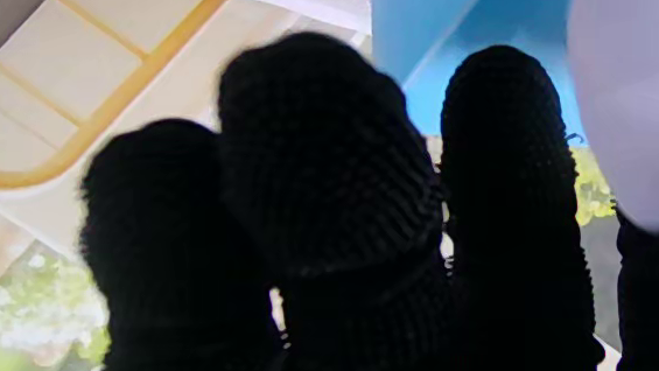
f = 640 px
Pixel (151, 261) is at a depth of 9.0 centimetres.
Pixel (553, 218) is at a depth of 10.7 centimetres.
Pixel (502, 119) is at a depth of 10.7 centimetres.
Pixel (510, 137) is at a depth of 10.7 centimetres.
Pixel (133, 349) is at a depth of 9.8 centimetres.
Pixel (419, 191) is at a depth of 7.5 centimetres.
